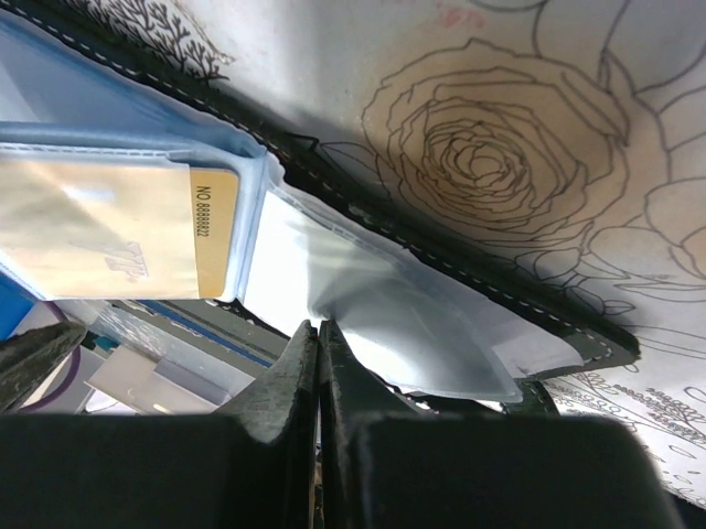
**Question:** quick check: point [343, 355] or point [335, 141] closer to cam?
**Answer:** The nearer one is point [335, 141].

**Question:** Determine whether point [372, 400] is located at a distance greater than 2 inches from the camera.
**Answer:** yes

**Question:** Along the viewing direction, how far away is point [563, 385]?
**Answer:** That's 4.8 inches.

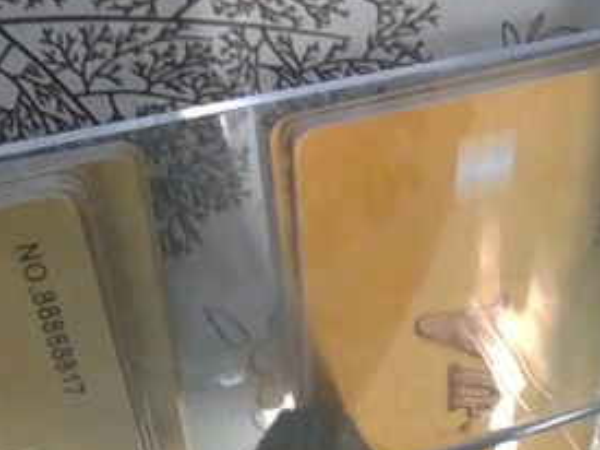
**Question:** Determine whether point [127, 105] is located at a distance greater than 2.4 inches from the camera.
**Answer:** yes

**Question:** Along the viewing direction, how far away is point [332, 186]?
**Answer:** That's 5.1 inches.

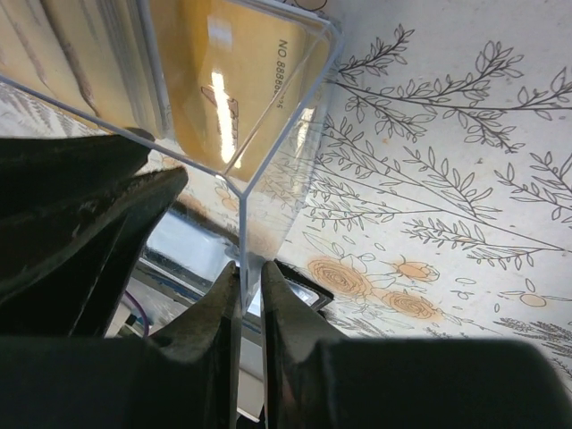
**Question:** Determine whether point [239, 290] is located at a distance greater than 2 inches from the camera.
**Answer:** yes

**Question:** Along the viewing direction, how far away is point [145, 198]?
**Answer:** That's 5.0 inches.

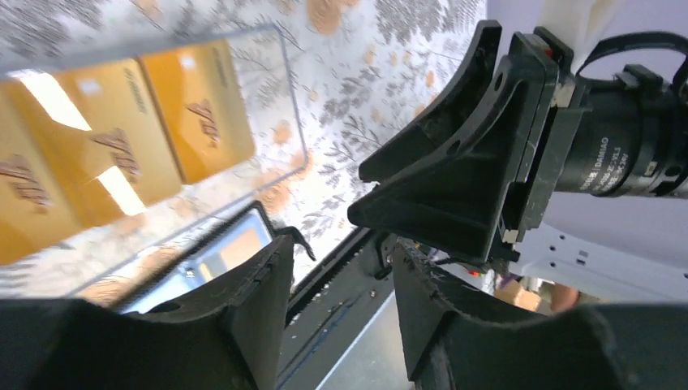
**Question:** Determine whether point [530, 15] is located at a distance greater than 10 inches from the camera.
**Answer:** yes

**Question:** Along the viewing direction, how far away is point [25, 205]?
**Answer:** That's 7.0 inches.

